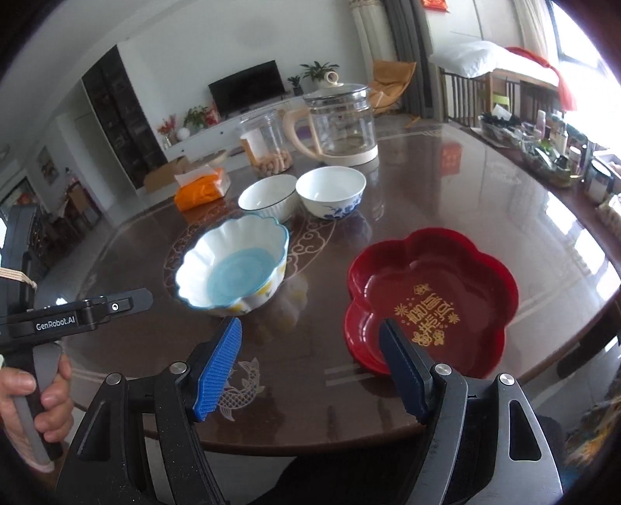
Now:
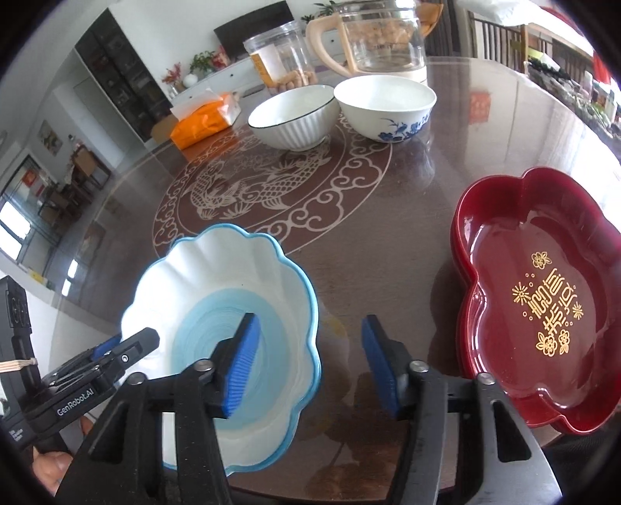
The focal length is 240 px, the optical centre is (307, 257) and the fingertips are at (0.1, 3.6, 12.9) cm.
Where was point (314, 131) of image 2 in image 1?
[282, 213]
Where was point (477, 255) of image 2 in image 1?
[370, 291]
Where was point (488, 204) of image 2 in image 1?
[378, 260]
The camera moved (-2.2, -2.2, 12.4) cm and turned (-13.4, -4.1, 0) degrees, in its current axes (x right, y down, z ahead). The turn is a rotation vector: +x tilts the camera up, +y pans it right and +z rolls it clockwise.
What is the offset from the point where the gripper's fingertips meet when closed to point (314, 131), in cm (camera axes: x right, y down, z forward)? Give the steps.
In image 1: (282, 213)
Lens distortion: too large to triangulate
Depth by eye ≈ 23.2 cm
Right of the camera ≈ 0.8 cm
Down from the camera ≈ -13.5 cm
From the fingertips = (right, down, depth) - fingertips = (0.8, -13.5, 23.2) - (0.1, 3.6, 12.9) = (0.7, -17.1, 10.3) cm
If I closed now, would that point be between the fingertips? no
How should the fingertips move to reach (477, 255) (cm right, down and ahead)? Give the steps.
In image 1: (370, 291)
Lens distortion: too large to triangulate
Depth by eye ≈ 12.6 cm
Right of the camera ≈ 11.0 cm
Down from the camera ≈ -0.1 cm
From the fingertips = (right, down, depth) - fingertips = (11.0, -0.1, 12.6) - (0.1, 3.6, 12.9) = (10.9, -3.7, -0.3) cm
If I closed now, would that point be between the fingertips? no
